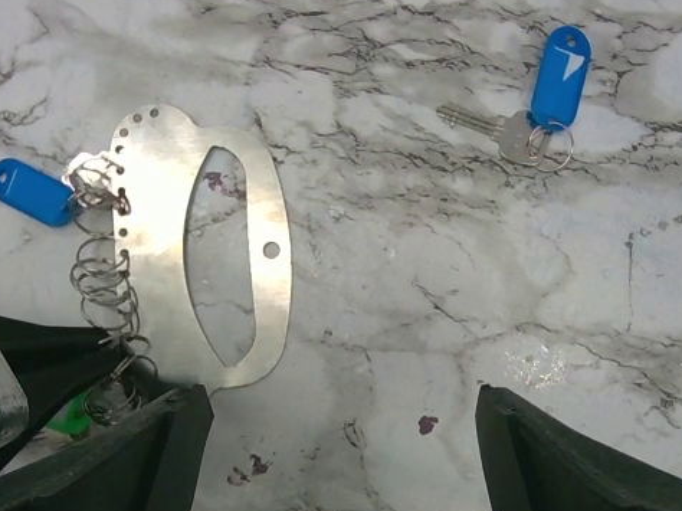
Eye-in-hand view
Length of the blue-headed key seen at (567, 51)? (Unit: cm) Reply in plain English.
At full length, the blue-headed key seen at (567, 51) measures close to 4.9 cm.
Jaw opening for the blue-headed key seen at (567, 51)? (Unit: cm) Reply in plain English.
For the blue-headed key seen at (567, 51), the width is 2.1 cm.
